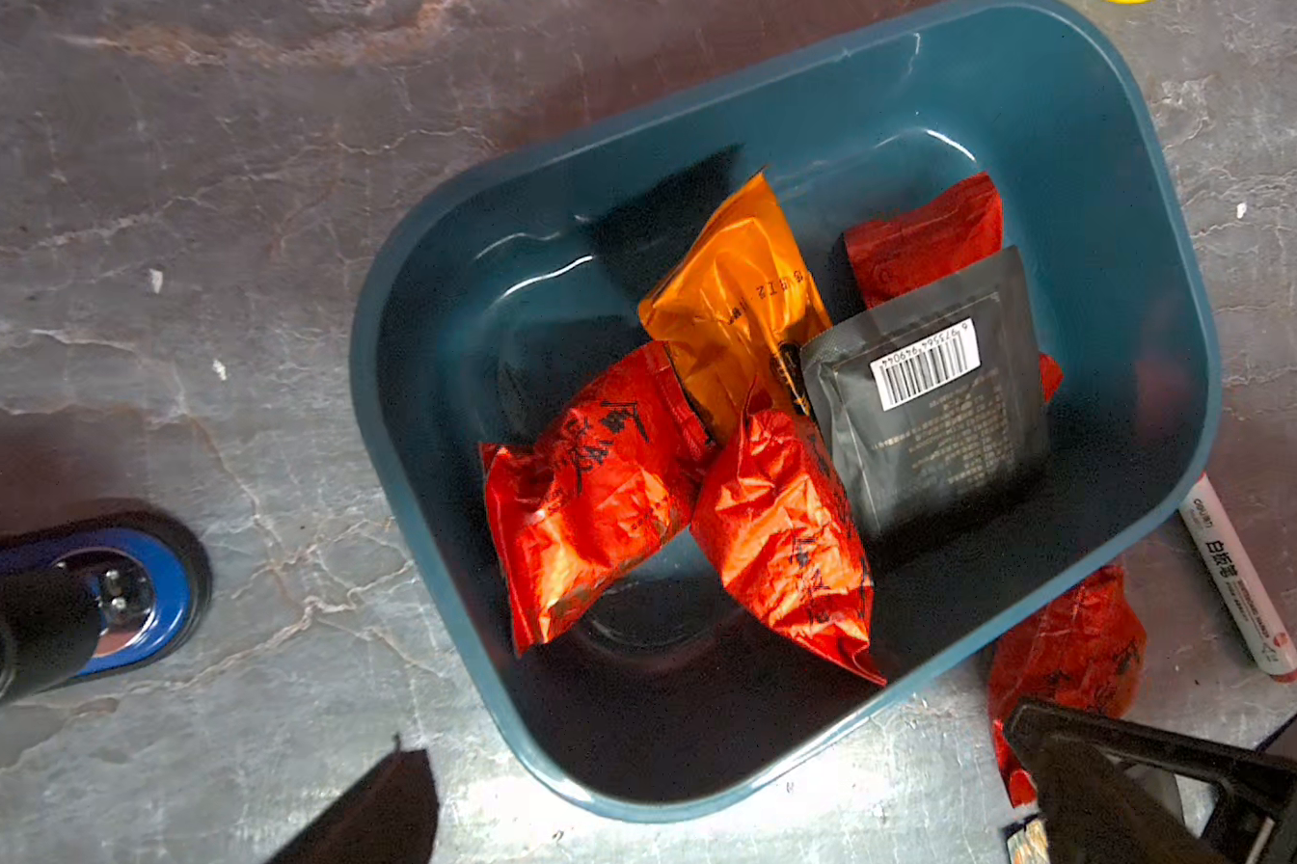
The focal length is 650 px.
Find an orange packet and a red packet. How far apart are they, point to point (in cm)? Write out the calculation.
Orange packet: pixel (736, 304), depth ≈ 19.8 cm
Red packet: pixel (587, 497), depth ≈ 18.0 cm
Gap across the image ≈ 6.7 cm
Depth gap = 19.8 - 18.0 = 1.8 cm
Distance = √(gap across the image² + depth gap²) = √(6.7² + 1.8²) = 6.9 cm
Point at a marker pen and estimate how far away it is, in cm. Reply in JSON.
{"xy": [1230, 569], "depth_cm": 28.7}
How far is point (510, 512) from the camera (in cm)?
17.3
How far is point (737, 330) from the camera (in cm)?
19.9
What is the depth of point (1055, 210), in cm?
24.4
